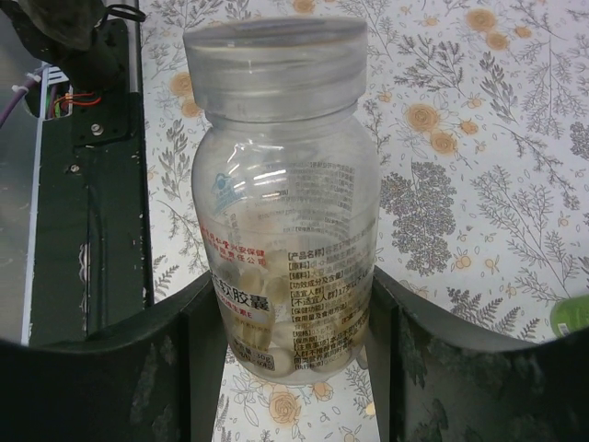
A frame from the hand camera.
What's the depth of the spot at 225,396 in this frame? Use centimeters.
approximately 33.8 cm
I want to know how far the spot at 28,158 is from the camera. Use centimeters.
approximately 43.8 cm
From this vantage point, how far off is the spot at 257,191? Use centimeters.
approximately 8.0 cm
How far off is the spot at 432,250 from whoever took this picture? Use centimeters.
approximately 37.7 cm
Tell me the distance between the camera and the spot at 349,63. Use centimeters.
approximately 7.1 cm
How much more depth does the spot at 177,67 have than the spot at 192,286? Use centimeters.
approximately 36.3 cm
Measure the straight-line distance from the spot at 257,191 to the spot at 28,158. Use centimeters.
approximately 48.8 cm
